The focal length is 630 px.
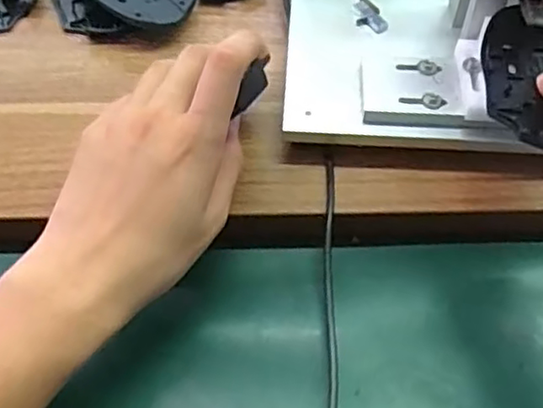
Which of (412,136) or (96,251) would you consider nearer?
(96,251)

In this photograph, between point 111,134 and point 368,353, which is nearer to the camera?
point 111,134

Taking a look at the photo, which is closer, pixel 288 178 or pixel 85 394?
pixel 85 394

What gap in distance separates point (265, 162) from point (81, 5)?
214 mm

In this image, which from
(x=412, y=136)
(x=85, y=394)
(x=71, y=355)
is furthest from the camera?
(x=412, y=136)

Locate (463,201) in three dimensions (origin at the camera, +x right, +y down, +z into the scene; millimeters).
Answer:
(115, -1, 375)

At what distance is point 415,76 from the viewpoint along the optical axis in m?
0.392

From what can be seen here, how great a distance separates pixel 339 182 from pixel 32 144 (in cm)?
19.6

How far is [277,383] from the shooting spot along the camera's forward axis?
0.347 meters

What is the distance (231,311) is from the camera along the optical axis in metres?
0.371

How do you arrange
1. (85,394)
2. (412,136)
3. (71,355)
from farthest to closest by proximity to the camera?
(412,136) > (85,394) > (71,355)

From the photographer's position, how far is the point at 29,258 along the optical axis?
0.301 m

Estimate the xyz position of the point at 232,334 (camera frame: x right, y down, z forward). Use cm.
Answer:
(-2.2, 7.3, 36.3)

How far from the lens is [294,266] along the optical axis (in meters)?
0.382

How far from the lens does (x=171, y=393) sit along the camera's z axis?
0.344 m

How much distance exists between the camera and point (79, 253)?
295mm

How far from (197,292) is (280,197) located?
0.246 feet

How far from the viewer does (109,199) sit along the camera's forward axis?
29.8 cm

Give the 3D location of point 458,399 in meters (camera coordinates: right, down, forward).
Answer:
(0.100, 0.104, 0.342)

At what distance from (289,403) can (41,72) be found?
27.9 centimetres

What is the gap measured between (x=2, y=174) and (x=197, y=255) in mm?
148

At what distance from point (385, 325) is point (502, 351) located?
67 millimetres

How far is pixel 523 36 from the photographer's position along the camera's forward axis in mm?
360
